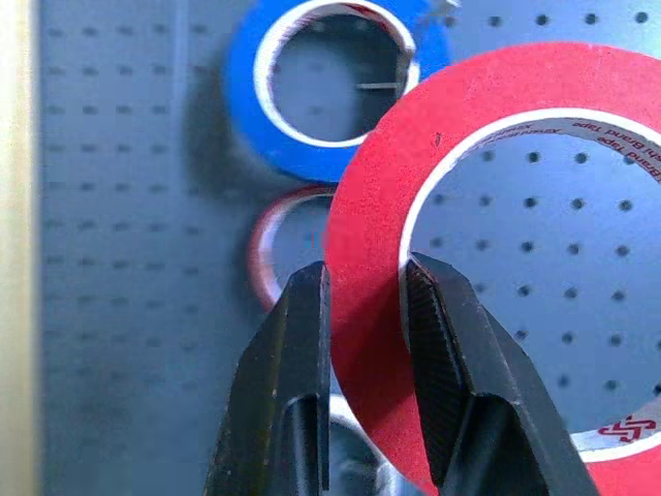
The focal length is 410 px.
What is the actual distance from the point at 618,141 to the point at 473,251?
0.433 feet

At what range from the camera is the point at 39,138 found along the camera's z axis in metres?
0.25

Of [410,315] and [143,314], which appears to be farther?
[143,314]

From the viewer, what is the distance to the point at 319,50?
0.22 m

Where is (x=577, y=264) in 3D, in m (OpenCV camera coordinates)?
(0.140, 0.010, 0.223)

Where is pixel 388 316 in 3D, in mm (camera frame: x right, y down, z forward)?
(15, 16, 96)

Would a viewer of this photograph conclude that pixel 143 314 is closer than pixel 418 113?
No

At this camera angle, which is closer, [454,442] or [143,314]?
[454,442]

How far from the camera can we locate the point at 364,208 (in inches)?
3.82

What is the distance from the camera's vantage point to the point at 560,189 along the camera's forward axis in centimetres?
22.1

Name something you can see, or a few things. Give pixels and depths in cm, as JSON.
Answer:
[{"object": "tape", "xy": [496, 92], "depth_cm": 9.5}]

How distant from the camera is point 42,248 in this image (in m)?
0.26

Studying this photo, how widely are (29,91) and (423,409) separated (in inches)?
11.35

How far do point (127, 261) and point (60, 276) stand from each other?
0.05m

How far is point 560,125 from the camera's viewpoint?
0.324 feet

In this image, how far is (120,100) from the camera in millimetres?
249

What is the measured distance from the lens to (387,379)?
0.09 meters

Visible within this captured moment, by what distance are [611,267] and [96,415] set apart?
33.1cm
